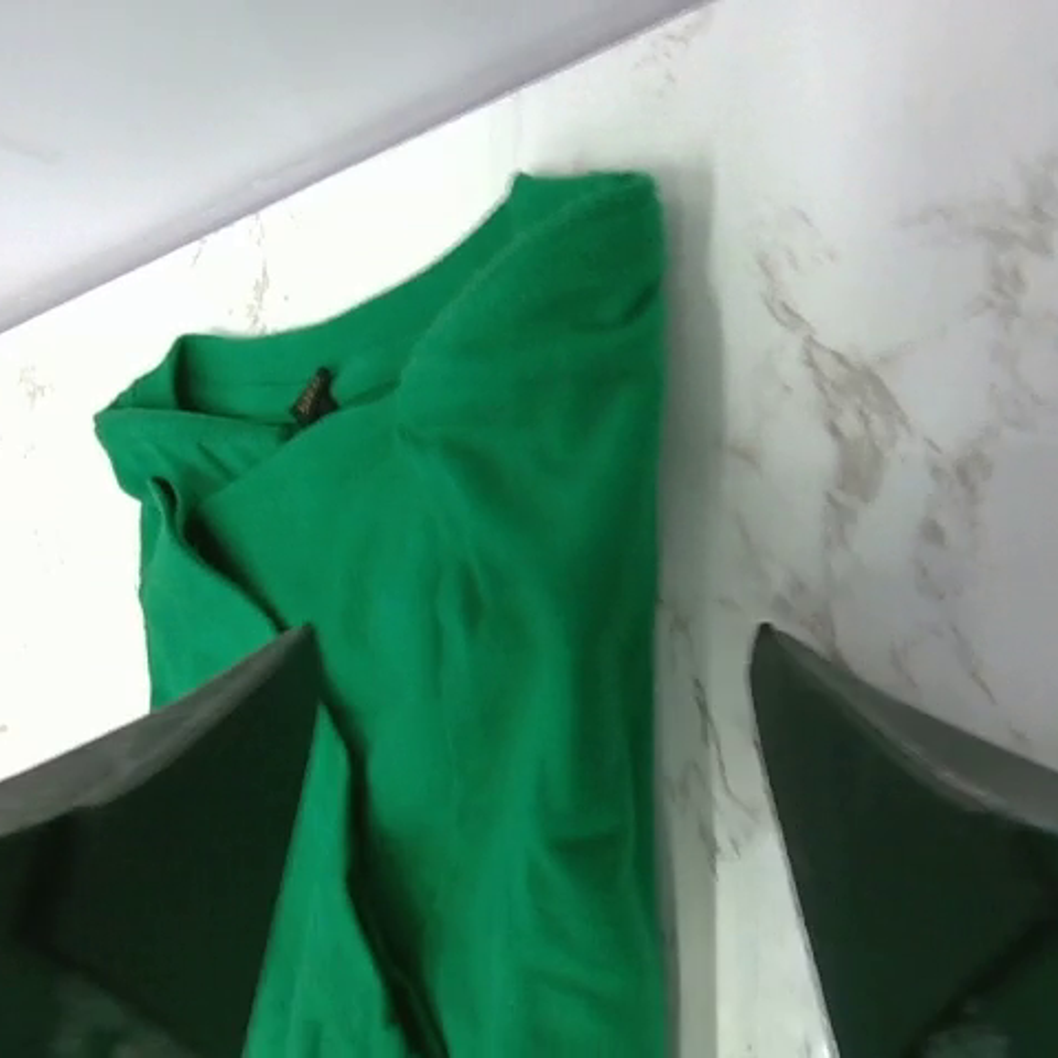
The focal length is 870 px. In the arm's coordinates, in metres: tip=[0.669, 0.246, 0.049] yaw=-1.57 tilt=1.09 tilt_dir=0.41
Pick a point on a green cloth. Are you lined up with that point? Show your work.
Green cloth: at (452, 523)
Where the gripper would land, going straight down: (556, 649)
Offset right in the picture: about -0.027 m
Offset up in the picture: about 0.025 m
Picture right, in the arm's axes = (cos(yaw), sin(yaw)) = (cos(-1.57), sin(-1.57)) = (0.001, -1.000)
Picture up, in the arm's axes = (-sin(yaw), cos(yaw)) = (1.000, 0.001)
Move = offset right * picture right + offset up * picture up = -0.027 * (0.001, -1.000) + 0.025 * (1.000, 0.001) = (0.025, 0.027) m
New position = tip + move = (0.669, 0.246) + (0.025, 0.027) = (0.694, 0.273) m
Distance to move = sqrt(0.025^2 + 0.027^2) = 0.037 m
Lined up (within 0.02 m)? 0.037 >= 0.02, so no
